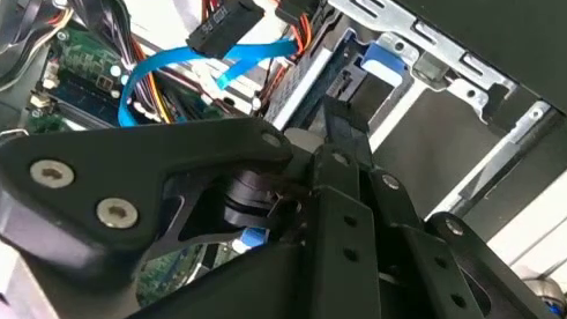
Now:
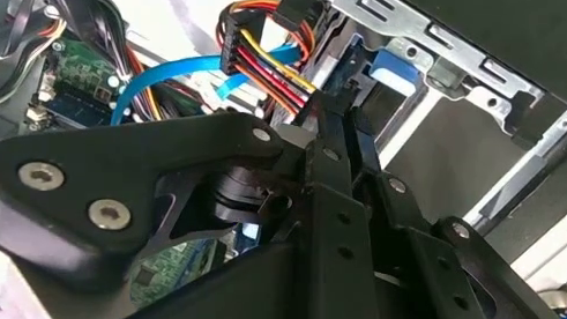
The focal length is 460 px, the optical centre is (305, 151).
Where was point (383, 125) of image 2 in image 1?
[372, 114]
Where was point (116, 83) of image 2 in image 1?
[117, 72]
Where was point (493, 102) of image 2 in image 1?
[472, 93]
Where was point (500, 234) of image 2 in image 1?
[477, 214]
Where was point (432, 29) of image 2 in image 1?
[418, 26]
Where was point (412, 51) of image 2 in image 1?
[400, 45]
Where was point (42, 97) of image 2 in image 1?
[46, 85]
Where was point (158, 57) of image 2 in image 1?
[156, 46]
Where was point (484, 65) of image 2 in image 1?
[463, 59]
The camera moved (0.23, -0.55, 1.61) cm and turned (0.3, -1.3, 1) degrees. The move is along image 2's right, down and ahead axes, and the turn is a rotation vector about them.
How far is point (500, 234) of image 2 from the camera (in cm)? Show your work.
Match in image 1: (477, 214)
Lens distortion: small
Corrected for the turn = (477, 214) rotated by (-0.3, 1.3, -1) degrees = (490, 214)
Parallax in y = 214 - 234 = -20 px
Pixels from centre = 214 - 151 = 63 px
Depth = (focal length × move down - pixels from centre × move ahead) / parallax = (460 × (-0.55) - 63 × 1.61) / (-20) = (-253 - 101.43) / (-20) = -354.43 / (-20) = 17.7 cm
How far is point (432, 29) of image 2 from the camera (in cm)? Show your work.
Match in image 1: (418, 26)
Lens distortion: small
Corrected for the turn = (418, 26) rotated by (-0.3, 1.3, -1) degrees = (427, 26)
Parallax in x = 427 - 432 = -5 px, too small to triangulate
Estimated depth ≈ 14.3 cm
